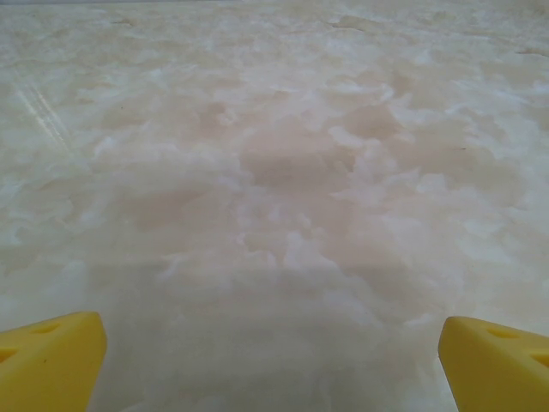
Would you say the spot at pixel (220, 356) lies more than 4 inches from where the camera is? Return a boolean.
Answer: true
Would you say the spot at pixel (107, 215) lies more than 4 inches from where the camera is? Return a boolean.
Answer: true
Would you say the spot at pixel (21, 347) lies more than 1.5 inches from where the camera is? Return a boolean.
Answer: true
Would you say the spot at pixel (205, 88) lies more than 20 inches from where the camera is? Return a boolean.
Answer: false
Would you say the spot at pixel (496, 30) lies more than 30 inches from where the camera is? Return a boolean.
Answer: false
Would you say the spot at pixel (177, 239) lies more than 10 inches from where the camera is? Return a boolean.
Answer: false
